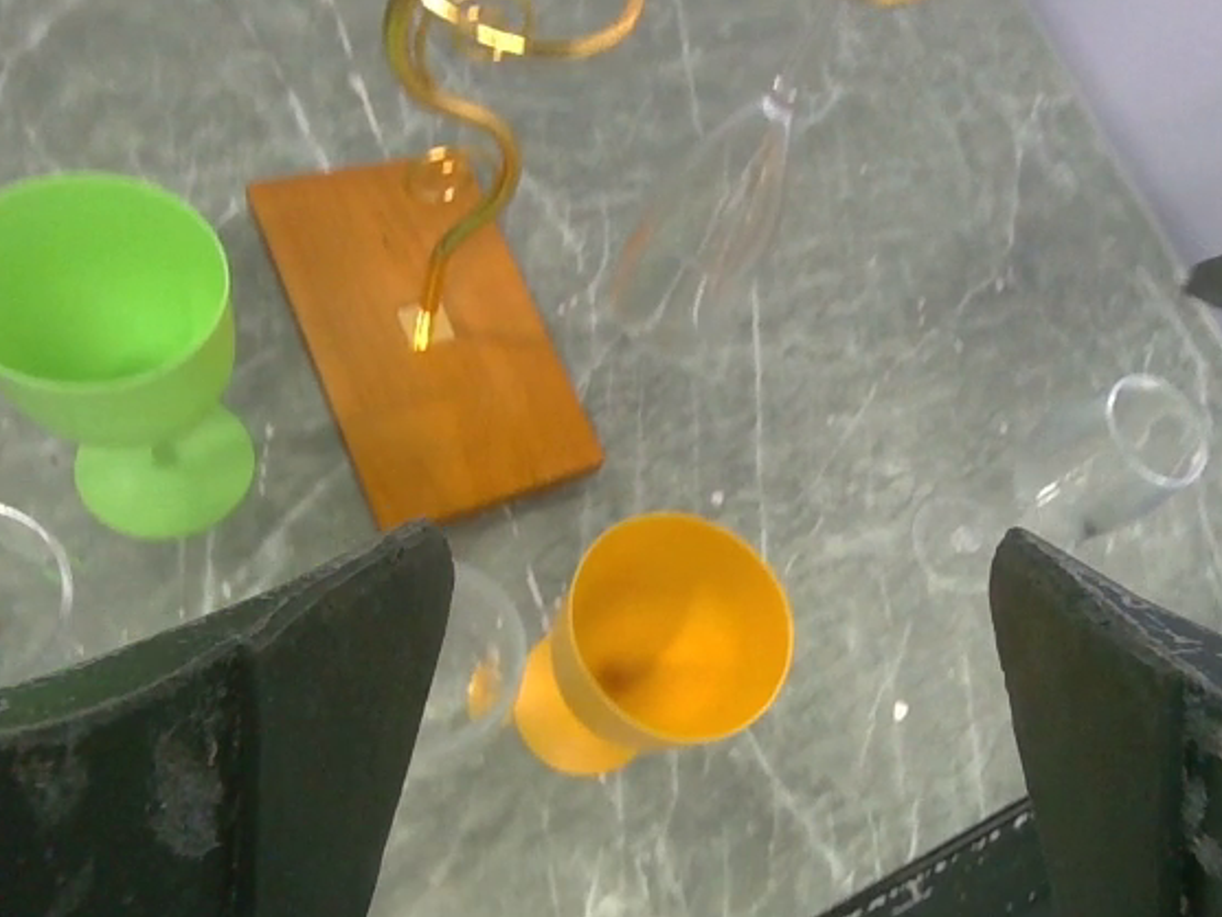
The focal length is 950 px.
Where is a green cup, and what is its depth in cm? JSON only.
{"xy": [84, 266], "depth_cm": 34.4}
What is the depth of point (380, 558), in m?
0.12
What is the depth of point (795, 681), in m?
0.52
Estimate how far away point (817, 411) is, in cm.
60.3
